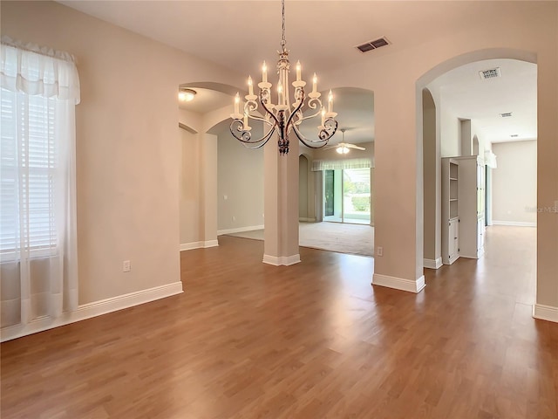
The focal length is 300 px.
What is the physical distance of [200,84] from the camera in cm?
398

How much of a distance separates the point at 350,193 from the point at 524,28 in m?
9.39

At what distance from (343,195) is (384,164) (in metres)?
8.46

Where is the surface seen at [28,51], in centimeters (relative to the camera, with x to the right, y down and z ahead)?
(-207, -130, 248)

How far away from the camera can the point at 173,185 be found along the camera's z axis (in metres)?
3.63

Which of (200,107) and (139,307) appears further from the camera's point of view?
(200,107)

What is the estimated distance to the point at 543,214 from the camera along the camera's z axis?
2.87 metres

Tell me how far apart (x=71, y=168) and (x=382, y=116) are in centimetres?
354

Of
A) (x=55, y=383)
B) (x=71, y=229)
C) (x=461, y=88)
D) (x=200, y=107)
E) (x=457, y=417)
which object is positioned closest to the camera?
(x=457, y=417)

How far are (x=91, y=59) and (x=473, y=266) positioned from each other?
233 inches

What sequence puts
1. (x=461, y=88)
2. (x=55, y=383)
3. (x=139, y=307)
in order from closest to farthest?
(x=55, y=383), (x=139, y=307), (x=461, y=88)

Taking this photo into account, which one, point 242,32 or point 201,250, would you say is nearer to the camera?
point 242,32

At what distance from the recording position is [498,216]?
10.9m

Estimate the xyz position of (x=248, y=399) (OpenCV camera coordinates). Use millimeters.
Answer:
(-177, 1115, 1769)

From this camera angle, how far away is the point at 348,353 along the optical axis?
2.27 m

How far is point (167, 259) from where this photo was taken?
3.60 meters

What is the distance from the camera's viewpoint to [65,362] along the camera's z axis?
2168mm

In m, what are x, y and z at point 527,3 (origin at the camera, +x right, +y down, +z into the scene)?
(2.28, -1.88, 2.75)

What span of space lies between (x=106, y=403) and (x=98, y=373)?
14.9 inches

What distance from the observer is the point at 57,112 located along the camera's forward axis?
2656mm

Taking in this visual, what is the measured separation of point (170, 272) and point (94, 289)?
2.68ft

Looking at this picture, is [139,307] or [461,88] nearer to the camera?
[139,307]

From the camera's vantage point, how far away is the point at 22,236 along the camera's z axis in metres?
2.48
